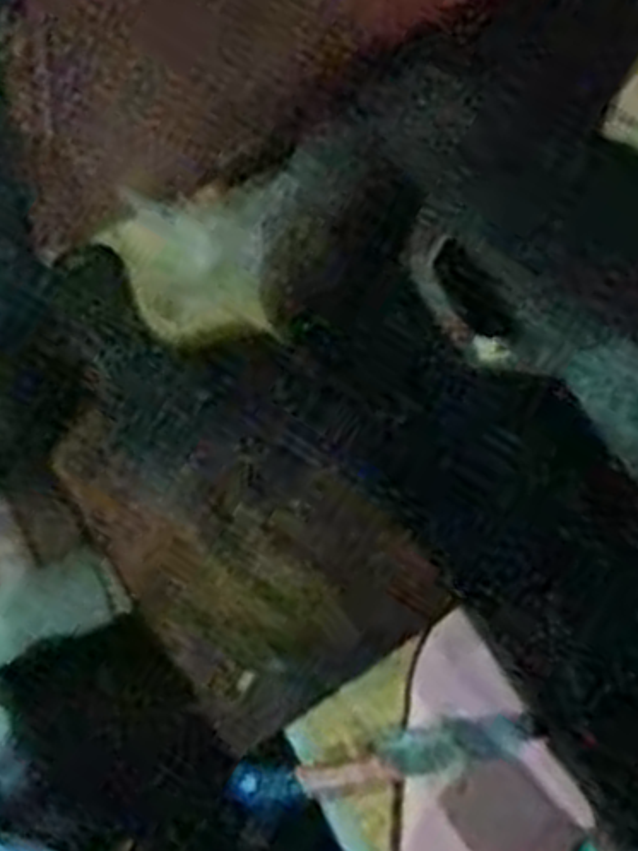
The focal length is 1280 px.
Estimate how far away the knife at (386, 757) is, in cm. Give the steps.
Edges: (229, 794), (531, 726)
Physical span parallel to the image plane ≈ 18.9 cm
Apparent span = sqrt((531 - 229)^2 + (794 - 726)^2) = 310 px
Depth = focal length * physical span / apparent span = 1280 * 18.9 / 310 = 78.0 cm
